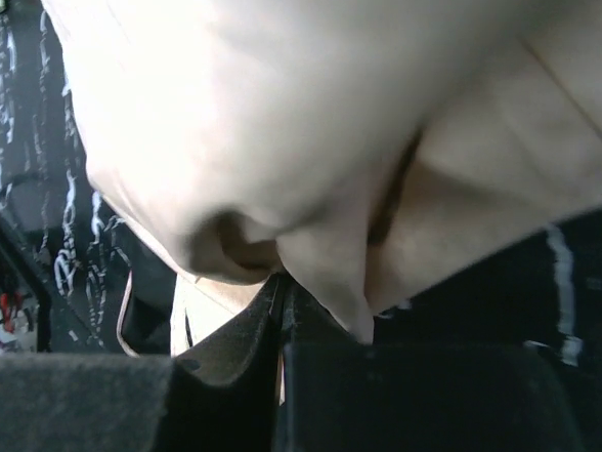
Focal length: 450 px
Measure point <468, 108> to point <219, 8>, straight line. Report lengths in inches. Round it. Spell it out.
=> Two inches
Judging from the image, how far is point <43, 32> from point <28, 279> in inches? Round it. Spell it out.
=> Seven inches
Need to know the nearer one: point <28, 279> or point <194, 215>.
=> Point <194, 215>
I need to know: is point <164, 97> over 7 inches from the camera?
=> No
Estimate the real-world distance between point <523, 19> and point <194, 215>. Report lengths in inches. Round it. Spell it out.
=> Three inches
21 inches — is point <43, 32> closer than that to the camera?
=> Yes
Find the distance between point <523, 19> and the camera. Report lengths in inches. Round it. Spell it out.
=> Three inches
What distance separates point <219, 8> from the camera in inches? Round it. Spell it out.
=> Four inches
